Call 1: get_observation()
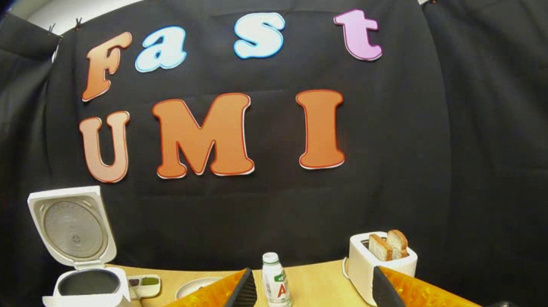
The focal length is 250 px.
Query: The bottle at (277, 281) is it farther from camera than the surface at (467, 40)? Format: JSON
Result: {"estimate": false}
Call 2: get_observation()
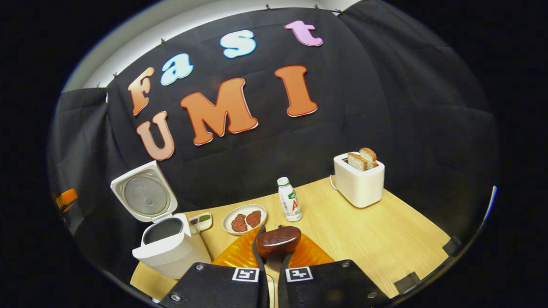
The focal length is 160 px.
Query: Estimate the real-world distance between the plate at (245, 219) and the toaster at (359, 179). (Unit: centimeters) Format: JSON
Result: {"estimate_cm": 45.6}
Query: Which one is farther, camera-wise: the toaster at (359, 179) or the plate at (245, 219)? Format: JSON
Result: {"estimate": "plate"}
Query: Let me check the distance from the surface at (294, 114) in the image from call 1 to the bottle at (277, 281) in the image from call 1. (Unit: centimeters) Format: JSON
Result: {"estimate_cm": 57.0}
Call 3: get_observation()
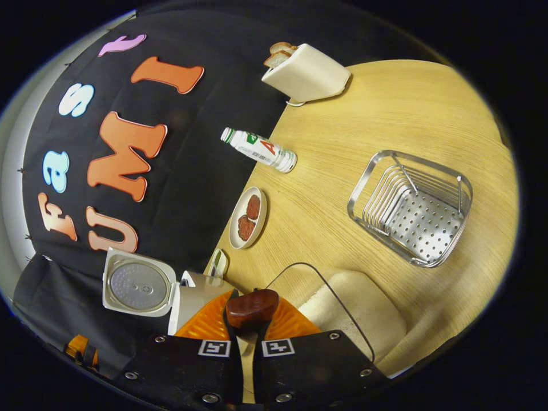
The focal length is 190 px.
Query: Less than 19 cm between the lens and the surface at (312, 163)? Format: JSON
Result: {"estimate": false}
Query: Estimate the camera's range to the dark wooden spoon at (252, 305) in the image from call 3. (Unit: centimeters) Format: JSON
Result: {"estimate_cm": 9.1}
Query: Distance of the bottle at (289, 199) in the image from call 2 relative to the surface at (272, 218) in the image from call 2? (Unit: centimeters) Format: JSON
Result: {"estimate_cm": 15.4}
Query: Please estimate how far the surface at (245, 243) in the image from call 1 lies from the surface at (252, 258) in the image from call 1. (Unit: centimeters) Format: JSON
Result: {"estimate_cm": 7.2}
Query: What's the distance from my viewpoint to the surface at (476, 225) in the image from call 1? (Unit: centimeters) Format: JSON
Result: {"estimate_cm": 60.0}
